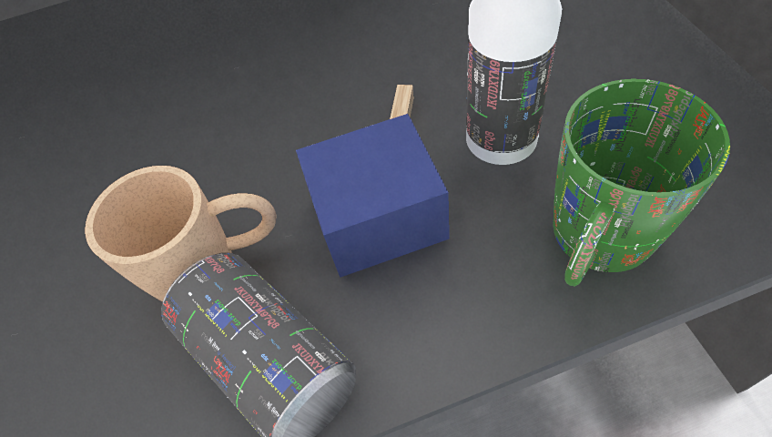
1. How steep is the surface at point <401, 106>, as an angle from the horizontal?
0 deg.
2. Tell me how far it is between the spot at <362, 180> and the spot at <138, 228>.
0.172 m.
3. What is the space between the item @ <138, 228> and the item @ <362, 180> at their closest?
0.028 m.
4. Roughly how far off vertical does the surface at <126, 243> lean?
4 deg.
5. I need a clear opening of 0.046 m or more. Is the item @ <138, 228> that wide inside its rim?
Yes.
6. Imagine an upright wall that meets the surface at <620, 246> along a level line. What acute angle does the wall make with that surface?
5 deg.
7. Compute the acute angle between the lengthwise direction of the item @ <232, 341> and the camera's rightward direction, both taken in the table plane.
44 deg.
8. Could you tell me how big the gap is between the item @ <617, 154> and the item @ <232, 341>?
0.140 m.
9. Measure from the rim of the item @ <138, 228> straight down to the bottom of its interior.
0.077 m.
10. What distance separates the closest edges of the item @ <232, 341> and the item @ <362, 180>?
0.043 m.
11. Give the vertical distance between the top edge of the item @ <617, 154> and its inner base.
0.101 m.
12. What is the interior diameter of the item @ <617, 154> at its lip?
0.085 m.
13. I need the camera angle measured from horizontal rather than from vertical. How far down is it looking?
56 deg.
